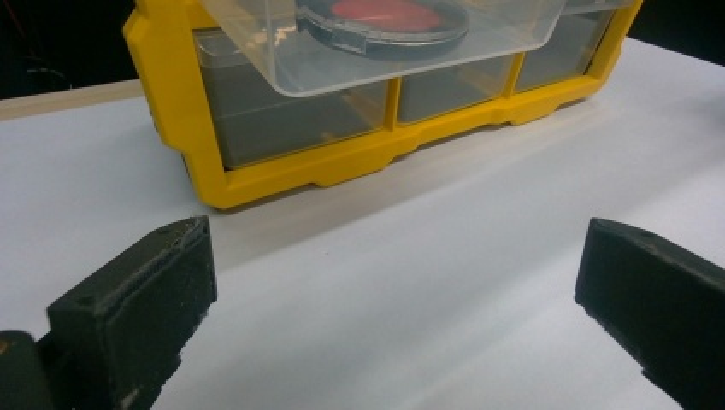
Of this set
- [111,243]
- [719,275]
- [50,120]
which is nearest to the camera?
[719,275]

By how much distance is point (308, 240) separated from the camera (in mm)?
219

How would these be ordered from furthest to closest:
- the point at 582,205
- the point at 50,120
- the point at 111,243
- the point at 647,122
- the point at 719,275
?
the point at 647,122 > the point at 50,120 > the point at 582,205 > the point at 111,243 > the point at 719,275

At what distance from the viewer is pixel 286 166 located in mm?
232

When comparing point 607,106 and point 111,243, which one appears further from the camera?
point 607,106

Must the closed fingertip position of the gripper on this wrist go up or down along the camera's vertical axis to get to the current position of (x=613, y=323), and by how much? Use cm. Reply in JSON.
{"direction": "down", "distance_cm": 1.9}

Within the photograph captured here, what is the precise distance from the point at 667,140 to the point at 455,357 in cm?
30.7

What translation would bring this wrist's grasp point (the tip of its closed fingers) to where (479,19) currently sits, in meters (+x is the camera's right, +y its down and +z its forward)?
(0.031, -0.071, 0.016)

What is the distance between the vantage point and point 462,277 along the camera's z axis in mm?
204

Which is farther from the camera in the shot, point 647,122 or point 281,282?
point 647,122

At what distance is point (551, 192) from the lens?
0.264 meters

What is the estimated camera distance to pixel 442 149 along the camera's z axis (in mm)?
297

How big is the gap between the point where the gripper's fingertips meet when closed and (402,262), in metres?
0.102

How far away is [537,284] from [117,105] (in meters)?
0.360

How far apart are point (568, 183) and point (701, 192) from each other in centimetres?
10.1

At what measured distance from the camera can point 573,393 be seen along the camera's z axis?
160 mm

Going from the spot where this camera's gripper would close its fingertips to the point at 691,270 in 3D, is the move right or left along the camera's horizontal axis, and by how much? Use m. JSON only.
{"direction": "right", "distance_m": 0.046}

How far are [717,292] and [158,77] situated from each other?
19.2 cm

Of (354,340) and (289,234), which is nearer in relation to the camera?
(354,340)

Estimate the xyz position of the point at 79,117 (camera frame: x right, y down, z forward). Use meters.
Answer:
(-0.235, -0.073, 0.306)

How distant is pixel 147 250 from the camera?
68 millimetres

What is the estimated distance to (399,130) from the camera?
0.271 meters

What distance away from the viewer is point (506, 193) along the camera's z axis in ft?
0.852

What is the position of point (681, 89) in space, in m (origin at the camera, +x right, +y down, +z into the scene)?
(0.359, -0.129, 0.411)

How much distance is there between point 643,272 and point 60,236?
0.267 metres

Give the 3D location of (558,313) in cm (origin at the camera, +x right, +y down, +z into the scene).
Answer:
(10.2, 5.6, 19.0)

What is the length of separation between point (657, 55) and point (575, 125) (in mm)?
285
